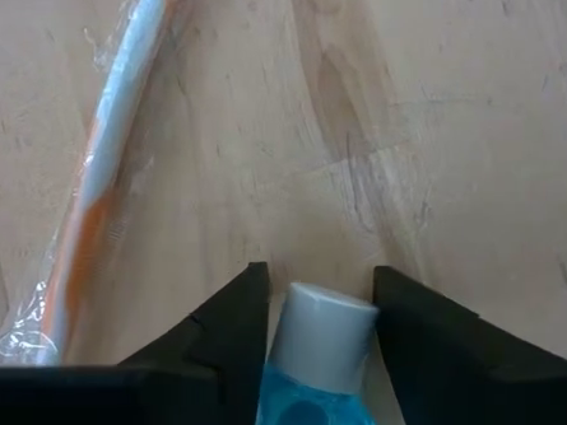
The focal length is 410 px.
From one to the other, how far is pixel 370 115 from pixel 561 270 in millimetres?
65

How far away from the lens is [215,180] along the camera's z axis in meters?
0.11

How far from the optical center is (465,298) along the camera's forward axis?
0.11 meters

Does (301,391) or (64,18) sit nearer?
(301,391)

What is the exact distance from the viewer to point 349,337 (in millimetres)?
93

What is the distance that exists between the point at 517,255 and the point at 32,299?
0.13 metres

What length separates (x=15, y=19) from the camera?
12.0 cm

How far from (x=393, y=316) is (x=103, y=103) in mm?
90

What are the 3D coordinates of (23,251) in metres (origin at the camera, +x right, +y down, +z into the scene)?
(-0.072, 0.011, 0.114)

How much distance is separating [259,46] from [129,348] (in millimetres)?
90

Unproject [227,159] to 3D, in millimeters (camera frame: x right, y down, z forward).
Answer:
(-15, -15, 113)

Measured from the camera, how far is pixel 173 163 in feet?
0.37

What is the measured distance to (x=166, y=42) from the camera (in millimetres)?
115

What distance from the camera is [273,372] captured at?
0.316 feet

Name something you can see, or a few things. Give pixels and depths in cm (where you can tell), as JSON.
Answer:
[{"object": "white cap", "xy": [312, 358], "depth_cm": 9.2}, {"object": "clear wrapper", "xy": [102, 168]}]

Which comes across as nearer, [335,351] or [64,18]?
[335,351]

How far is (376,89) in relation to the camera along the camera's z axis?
113 mm

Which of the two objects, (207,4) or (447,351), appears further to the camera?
(207,4)
